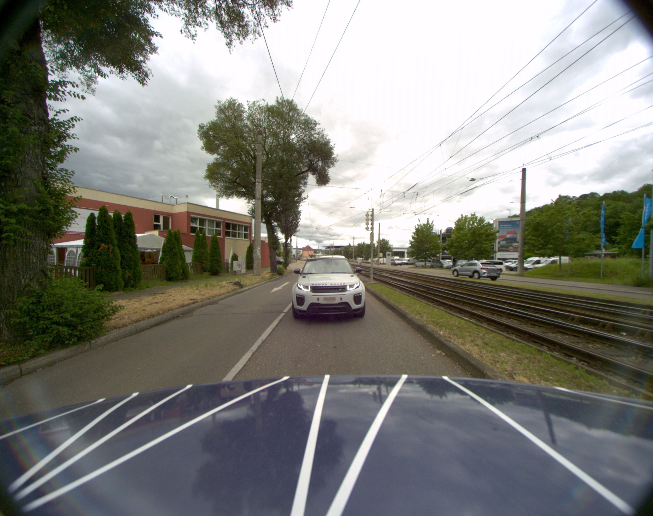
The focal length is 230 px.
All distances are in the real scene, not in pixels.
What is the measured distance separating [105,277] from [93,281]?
339 mm

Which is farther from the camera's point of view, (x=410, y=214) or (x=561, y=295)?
(x=410, y=214)

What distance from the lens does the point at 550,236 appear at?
842 inches

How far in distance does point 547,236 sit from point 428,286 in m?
17.6

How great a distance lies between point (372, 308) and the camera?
25.3 ft

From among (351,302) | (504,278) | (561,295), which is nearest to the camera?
(351,302)

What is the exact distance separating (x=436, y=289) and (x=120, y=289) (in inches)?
586

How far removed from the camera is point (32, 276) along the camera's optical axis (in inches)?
145

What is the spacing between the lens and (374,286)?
1299 centimetres

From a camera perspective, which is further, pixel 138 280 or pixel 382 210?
pixel 382 210

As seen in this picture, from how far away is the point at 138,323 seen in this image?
5.60 meters

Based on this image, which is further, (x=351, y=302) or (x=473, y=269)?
(x=473, y=269)

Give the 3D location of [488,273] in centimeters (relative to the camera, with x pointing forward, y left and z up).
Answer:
(1821, -1278, -101)

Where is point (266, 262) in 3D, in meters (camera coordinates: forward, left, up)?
(36.54, 9.74, -0.35)

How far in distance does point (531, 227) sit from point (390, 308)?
24109 millimetres

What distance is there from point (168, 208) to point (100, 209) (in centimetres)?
1666

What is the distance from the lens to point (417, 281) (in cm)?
1760

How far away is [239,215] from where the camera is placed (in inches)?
1131

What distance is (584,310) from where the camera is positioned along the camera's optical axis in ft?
25.5

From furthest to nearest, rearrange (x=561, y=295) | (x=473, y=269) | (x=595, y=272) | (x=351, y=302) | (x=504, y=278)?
(x=595, y=272), (x=473, y=269), (x=504, y=278), (x=561, y=295), (x=351, y=302)

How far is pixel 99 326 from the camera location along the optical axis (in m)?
4.43

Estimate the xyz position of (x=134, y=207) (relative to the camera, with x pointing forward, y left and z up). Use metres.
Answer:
(21.31, 17.95, 4.94)

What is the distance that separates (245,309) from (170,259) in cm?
823
